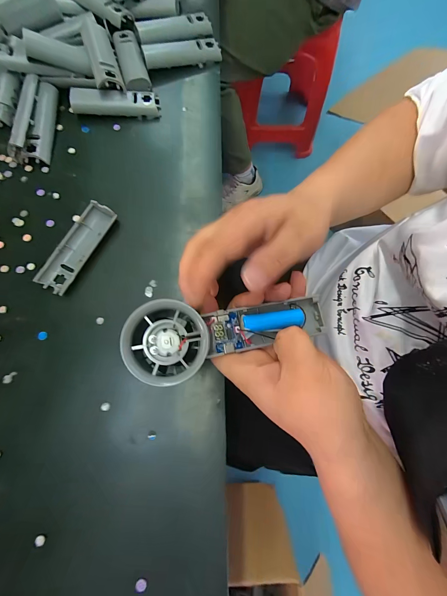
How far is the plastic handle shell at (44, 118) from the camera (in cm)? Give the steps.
Edges: (48, 82), (37, 160)
Actual size ≈ 9.5 cm
Size in the image = √((48 − 37)² + (160 − 82)²) = 79 px
Focal length ≈ 260 px
Depth = focal length × actual size / size in the image = 260 × 9.5 / 79 = 31.3 cm
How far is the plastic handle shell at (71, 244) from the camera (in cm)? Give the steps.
Edges: (106, 206), (45, 289)
Actual size ≈ 11.2 cm
Size in the image = √((106 − 45)² + (289 − 206)²) = 103 px
Depth = focal length × actual size / size in the image = 260 × 11.2 / 103 = 28.3 cm
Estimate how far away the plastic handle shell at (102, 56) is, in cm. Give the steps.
Edges: (88, 12), (113, 90)
Actual size ≈ 10.0 cm
Size in the image = √((113 − 88)² + (90 − 12)²) = 82 px
Depth = focal length × actual size / size in the image = 260 × 10.0 / 82 = 31.7 cm
